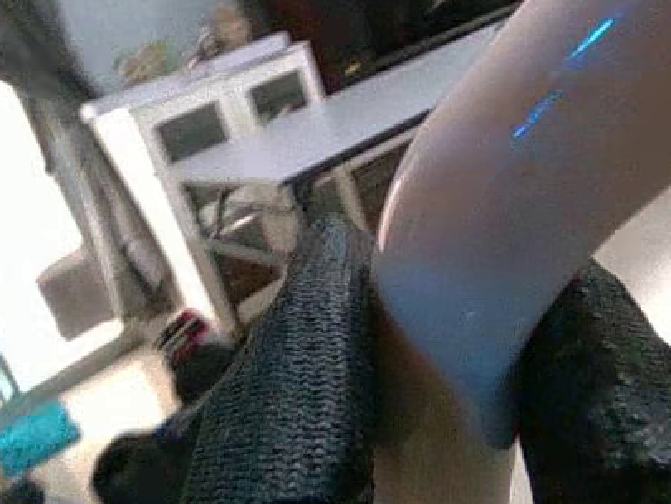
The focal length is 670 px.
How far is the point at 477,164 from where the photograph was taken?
0.064 m

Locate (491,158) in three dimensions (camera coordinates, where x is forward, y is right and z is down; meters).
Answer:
(0.063, 0.015, -0.009)

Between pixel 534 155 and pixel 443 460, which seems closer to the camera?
pixel 534 155

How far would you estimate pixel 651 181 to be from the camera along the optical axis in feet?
0.212

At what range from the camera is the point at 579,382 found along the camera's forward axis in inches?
2.47

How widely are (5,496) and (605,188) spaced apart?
1.104 m

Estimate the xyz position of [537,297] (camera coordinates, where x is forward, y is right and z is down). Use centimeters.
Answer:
(6.8, 2.1, 0.5)

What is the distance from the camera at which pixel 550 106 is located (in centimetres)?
6.0

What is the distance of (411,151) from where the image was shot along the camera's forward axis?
0.076 meters

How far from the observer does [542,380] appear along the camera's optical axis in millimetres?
68

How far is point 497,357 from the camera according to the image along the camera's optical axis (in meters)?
0.072

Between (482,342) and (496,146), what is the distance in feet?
0.069

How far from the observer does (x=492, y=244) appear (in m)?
0.066

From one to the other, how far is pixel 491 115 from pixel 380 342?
0.092ft

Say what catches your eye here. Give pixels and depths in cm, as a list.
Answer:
- pale broom handle [592, 87]: 5.8 cm
